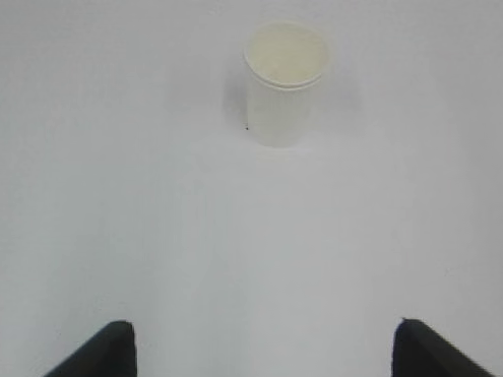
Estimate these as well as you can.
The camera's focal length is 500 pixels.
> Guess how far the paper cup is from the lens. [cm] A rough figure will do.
42 cm
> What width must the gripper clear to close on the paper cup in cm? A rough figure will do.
6 cm
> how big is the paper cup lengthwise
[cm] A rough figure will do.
10 cm
